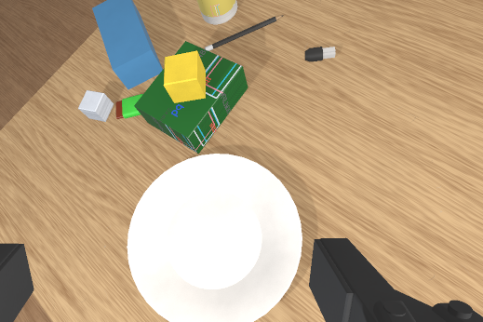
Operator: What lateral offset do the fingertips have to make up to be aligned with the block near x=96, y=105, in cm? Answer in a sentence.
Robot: The side offset from the fingertips to the block near x=96, y=105 works out to 13.2 centimeters to the left.
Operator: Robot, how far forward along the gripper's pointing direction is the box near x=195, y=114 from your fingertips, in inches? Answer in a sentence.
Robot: The forward offset of the box near x=195, y=114 from the gripper's fingertips along the approach axis is 12.9 inches.
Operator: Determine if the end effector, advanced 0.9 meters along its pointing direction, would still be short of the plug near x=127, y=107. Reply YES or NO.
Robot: NO
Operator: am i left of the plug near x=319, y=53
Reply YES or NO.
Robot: YES
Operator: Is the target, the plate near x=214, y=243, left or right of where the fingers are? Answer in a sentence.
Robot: To line up with the plate near x=214, y=243, the gripper must shift right.
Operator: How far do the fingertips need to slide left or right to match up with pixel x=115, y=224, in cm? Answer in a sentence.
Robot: The left/right gap between the gripper fingers and pixel x=115, y=224 measures 9.6 centimeters to the left.
